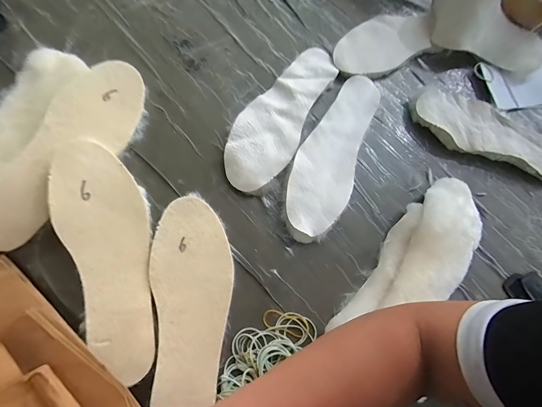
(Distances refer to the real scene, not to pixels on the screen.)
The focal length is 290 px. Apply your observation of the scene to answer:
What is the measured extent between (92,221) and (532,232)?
614 millimetres

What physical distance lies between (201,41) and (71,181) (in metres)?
0.284

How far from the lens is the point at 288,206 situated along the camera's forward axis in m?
0.395

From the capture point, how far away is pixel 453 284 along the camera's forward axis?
39.0 centimetres

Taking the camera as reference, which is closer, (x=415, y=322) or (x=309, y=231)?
(x=415, y=322)

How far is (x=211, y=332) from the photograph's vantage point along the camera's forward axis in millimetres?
336

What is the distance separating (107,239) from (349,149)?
34.4 centimetres

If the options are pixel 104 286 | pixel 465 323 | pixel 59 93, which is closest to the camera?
pixel 465 323

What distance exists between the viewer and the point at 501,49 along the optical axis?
1.721 feet

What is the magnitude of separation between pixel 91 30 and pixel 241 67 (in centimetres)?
22.6

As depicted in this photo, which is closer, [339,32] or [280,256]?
[280,256]

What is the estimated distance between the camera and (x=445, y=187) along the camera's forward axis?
422 millimetres

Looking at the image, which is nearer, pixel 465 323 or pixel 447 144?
pixel 465 323

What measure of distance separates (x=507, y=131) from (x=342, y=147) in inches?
10.77

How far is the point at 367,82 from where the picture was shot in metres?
0.467

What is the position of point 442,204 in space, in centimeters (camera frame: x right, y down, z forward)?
(23.2, 0.1, 39.5)

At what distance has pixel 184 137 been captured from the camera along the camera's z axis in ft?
1.363

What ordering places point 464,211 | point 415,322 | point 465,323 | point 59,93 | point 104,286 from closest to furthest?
point 465,323 → point 415,322 → point 104,286 → point 59,93 → point 464,211

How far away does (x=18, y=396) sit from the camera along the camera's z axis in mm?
263

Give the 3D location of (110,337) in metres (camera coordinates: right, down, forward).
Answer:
(-0.173, 0.144, 0.315)

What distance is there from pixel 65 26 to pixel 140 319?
16.95 inches

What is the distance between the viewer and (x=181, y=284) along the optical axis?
341 mm

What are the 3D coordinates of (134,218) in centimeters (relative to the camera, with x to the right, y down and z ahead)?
(-16.5, 1.8, 35.3)
